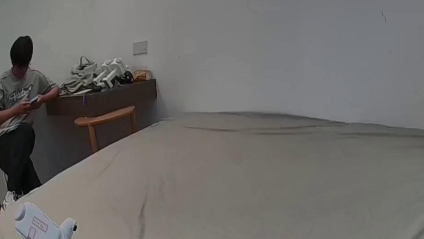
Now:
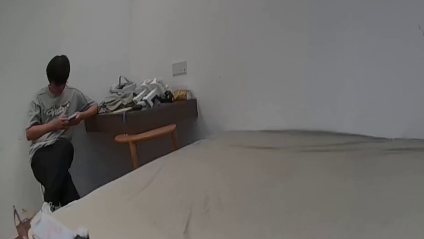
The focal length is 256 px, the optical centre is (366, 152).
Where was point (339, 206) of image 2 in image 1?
[291, 189]
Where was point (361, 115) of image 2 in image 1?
[319, 99]
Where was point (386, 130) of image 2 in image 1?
[343, 114]
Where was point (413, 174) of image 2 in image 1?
[367, 159]
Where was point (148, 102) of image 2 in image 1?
[108, 83]
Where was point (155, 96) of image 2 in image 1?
[114, 77]
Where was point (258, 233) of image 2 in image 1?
[210, 217]
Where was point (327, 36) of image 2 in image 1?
[289, 18]
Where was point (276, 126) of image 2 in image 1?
[234, 108]
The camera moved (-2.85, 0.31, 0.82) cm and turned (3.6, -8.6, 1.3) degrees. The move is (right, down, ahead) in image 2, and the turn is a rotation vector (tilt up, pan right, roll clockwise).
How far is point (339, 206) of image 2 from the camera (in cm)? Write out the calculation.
Same point in image 1: (291, 189)
Lens distortion: small
With the camera's turn undone = (291, 189) rotated by (-3.6, 8.6, -1.3) degrees = (332, 205)
Shift in x = 332 − 339 = -7 px, too small to triangulate
Depth ≈ 75.8 cm
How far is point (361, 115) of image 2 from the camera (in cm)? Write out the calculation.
Same point in image 1: (319, 99)
Lens distortion: small
With the camera's turn undone = (319, 99) rotated by (-3.6, 8.6, -1.3) degrees = (357, 117)
Shift in x = 357 − 361 = -4 px, too small to triangulate
Depth ≈ 151.9 cm
